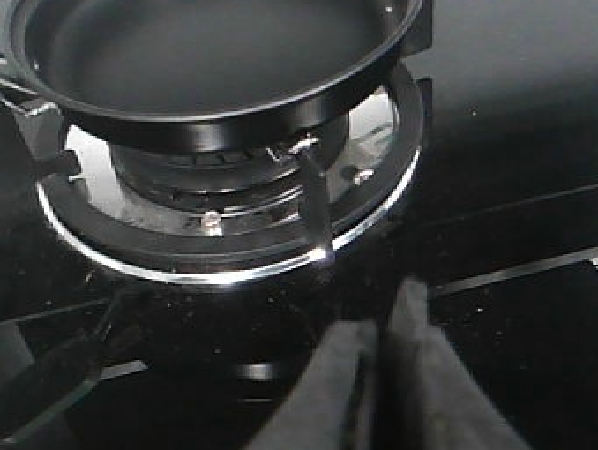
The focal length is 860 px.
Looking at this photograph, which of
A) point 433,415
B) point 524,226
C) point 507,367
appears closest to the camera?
point 433,415

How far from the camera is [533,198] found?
1.220ft

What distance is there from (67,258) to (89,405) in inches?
2.93

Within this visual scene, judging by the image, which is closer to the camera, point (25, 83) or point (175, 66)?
point (25, 83)

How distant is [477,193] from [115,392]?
0.170 meters

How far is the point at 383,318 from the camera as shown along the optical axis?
0.335 metres

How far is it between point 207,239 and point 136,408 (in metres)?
0.072

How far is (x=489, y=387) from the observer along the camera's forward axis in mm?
310

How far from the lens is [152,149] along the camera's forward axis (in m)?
0.311

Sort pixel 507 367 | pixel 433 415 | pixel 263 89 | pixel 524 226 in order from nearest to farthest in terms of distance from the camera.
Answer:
pixel 433 415 → pixel 507 367 → pixel 263 89 → pixel 524 226

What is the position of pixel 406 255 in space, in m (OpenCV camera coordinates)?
(0.045, 0.013, 0.357)

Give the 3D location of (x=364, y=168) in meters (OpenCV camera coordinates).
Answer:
(0.029, -0.025, 0.380)

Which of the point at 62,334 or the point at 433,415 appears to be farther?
the point at 62,334

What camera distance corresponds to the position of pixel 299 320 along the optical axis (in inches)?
13.37

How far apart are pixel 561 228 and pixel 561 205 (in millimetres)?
14

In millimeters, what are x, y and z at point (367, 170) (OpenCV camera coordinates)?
(30, -24, 380)

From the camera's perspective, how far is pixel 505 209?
0.370 m

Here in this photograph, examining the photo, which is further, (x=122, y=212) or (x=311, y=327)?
(x=122, y=212)

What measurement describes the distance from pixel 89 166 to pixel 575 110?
22.9 centimetres

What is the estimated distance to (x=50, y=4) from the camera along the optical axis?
1.215 ft

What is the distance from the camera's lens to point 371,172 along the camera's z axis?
378 millimetres

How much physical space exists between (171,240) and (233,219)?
2.7 centimetres

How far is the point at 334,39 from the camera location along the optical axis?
0.359 m
